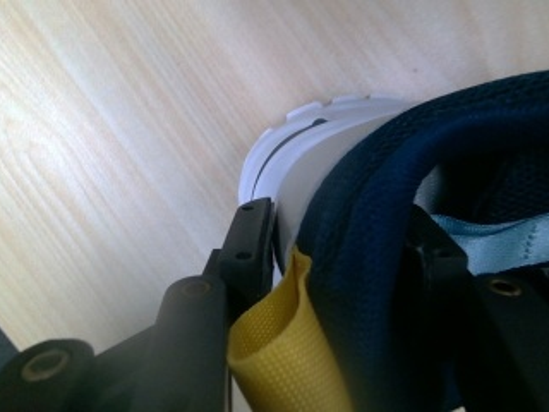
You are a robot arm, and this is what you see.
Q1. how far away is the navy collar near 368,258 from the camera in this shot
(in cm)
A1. Depth: 7.0 cm.

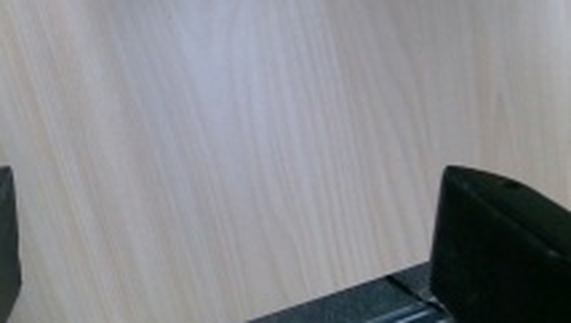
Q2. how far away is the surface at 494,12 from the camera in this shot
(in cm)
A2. Depth: 40.3 cm.

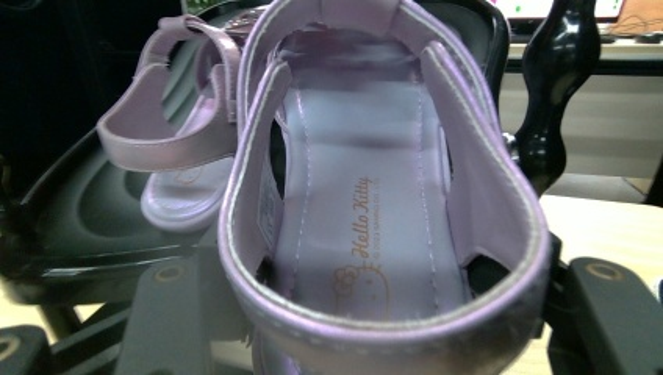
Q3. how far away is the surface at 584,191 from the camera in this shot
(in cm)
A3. Depth: 130.5 cm.

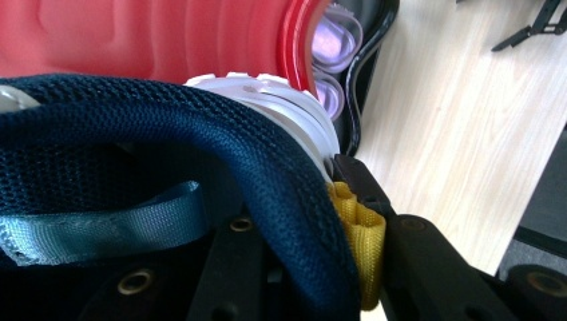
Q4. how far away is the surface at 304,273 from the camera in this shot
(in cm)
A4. Depth: 6.3 cm.

